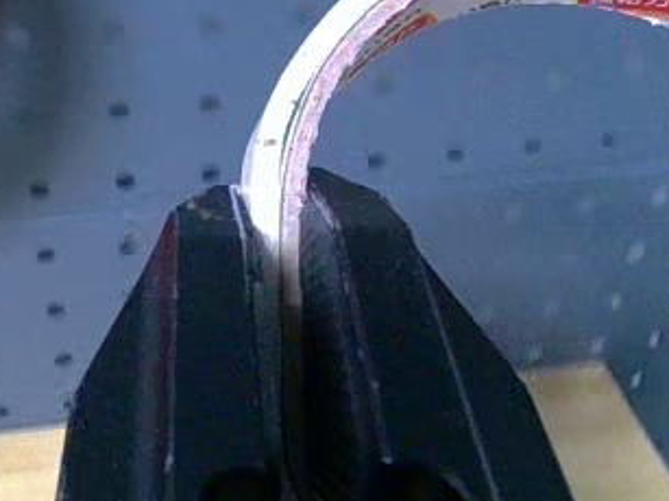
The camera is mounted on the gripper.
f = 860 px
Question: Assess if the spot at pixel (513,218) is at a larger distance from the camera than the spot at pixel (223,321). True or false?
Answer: true

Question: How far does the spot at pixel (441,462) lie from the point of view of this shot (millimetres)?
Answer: approximately 65 mm

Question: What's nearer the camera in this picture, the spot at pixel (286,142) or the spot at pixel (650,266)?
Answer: the spot at pixel (286,142)

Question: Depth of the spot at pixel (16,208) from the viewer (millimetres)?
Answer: approximately 248 mm

